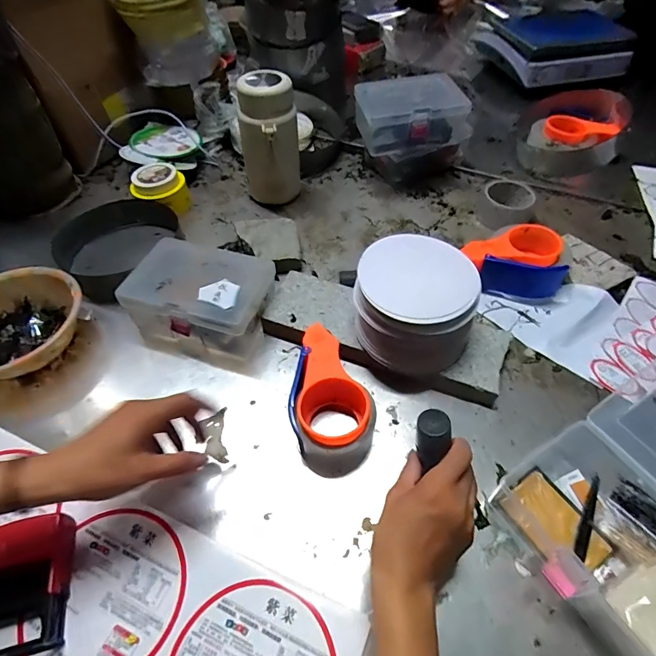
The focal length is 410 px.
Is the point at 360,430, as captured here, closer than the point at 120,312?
Yes

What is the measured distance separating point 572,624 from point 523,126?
34.34 inches

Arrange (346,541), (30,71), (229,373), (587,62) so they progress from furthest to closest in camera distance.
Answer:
(587,62) > (30,71) > (229,373) > (346,541)

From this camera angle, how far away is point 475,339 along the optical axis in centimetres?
54.3

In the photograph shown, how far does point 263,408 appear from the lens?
523 millimetres

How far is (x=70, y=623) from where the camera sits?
377 mm

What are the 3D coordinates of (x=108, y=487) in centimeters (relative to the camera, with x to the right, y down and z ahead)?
(-18.3, 13.2, 34.6)

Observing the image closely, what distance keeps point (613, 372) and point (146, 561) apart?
0.593 metres

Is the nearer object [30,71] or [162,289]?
[162,289]

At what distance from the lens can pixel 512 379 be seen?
0.545m

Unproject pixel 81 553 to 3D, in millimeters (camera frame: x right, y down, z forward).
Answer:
(-245, 225, 413)

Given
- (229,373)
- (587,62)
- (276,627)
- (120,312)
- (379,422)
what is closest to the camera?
(276,627)

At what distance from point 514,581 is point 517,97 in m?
1.176

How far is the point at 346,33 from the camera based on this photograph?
103.9cm

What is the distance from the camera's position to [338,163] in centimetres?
86.7

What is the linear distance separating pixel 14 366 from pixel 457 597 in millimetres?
561

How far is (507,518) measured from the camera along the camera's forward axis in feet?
1.438

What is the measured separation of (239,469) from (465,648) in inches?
10.96

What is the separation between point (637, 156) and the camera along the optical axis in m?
0.865

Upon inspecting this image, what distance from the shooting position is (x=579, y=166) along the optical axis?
77.6cm

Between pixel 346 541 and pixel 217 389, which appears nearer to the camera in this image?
pixel 346 541

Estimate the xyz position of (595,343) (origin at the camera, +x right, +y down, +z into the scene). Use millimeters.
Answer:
(363, 22, 564)

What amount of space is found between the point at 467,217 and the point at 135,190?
23.40 inches
